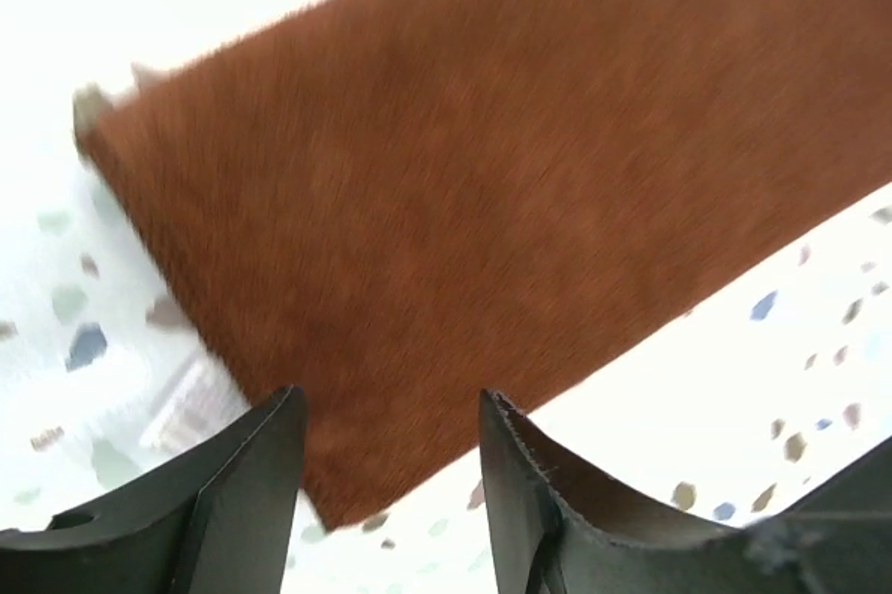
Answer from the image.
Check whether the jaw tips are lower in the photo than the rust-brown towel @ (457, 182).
Yes.

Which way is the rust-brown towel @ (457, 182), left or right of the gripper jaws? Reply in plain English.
Relative to the end effector, the rust-brown towel @ (457, 182) falls on the right.

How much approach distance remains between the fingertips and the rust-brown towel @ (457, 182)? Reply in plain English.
Looking down the gripper's axis, the fingertips are behind the rust-brown towel @ (457, 182) by 0.072 m.

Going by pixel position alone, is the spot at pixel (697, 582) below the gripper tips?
Yes.

